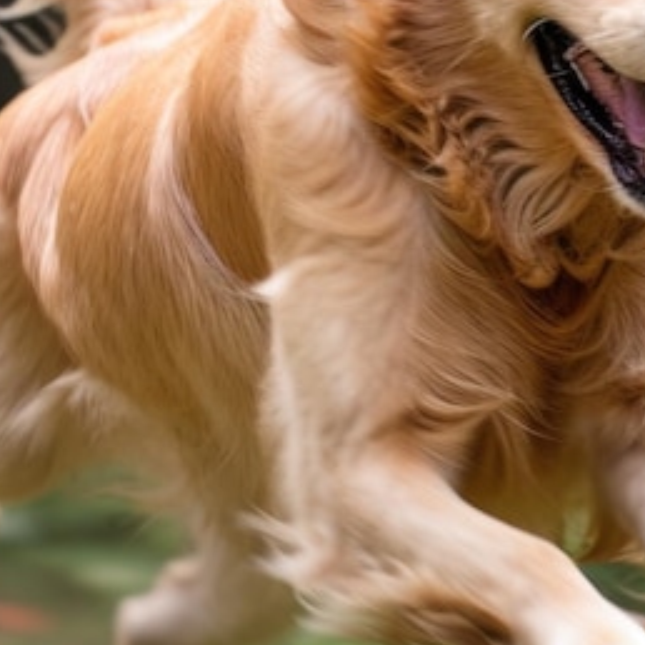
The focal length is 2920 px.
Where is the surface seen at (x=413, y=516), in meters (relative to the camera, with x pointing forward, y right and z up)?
(4.05, 0.13, -0.27)

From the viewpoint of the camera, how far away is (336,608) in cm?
417

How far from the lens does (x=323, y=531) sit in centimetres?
421

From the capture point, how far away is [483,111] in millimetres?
4209

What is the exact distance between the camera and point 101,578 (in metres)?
6.83

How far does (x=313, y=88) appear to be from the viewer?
4309 mm

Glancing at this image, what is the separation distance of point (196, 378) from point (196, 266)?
237mm

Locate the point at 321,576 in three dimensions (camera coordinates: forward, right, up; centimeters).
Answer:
(419, 0, -36)

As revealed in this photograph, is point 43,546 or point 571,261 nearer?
point 571,261

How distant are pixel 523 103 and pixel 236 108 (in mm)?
529

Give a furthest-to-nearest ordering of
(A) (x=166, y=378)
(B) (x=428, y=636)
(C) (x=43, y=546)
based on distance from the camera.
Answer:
(C) (x=43, y=546) → (A) (x=166, y=378) → (B) (x=428, y=636)

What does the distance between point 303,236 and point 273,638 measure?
139 centimetres

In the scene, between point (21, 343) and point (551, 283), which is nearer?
point (551, 283)

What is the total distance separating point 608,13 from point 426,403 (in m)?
0.63

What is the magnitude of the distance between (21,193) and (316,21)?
121cm

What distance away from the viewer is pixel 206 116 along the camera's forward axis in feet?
15.2

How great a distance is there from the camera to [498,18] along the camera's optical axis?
4.13m

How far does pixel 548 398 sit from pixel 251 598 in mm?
1234

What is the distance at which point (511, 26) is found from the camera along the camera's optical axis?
4121 millimetres

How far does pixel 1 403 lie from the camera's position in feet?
18.1

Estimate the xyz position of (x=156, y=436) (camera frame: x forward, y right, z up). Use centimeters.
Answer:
(520, -29, -20)

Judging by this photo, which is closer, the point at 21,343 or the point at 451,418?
the point at 451,418

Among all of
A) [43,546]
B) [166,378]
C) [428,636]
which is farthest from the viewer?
[43,546]
